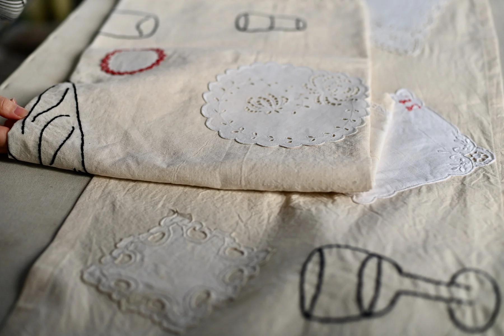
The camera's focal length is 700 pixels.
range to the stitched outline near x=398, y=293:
49 cm
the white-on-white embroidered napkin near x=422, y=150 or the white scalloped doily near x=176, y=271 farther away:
the white-on-white embroidered napkin
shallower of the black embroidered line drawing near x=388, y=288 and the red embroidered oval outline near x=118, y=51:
the black embroidered line drawing
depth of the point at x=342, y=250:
52 cm
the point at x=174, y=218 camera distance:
57 cm
